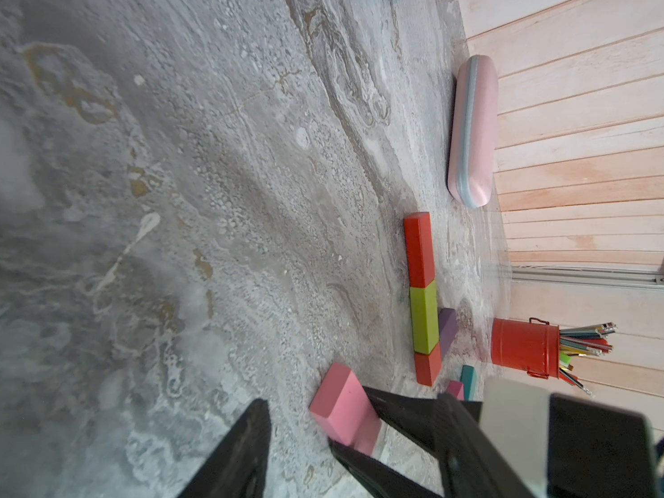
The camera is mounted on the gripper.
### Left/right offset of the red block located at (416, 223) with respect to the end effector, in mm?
Roughly 54 millimetres to the right for the red block located at (416, 223).

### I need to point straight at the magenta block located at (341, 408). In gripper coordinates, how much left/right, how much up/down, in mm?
Aligning the claw with the magenta block located at (341, 408) in gripper coordinates takes 6 millimetres to the left and 70 millimetres down.

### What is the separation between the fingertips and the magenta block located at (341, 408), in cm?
It's 8.6 centimetres.

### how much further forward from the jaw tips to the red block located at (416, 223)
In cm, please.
Something like 17.0 centimetres.

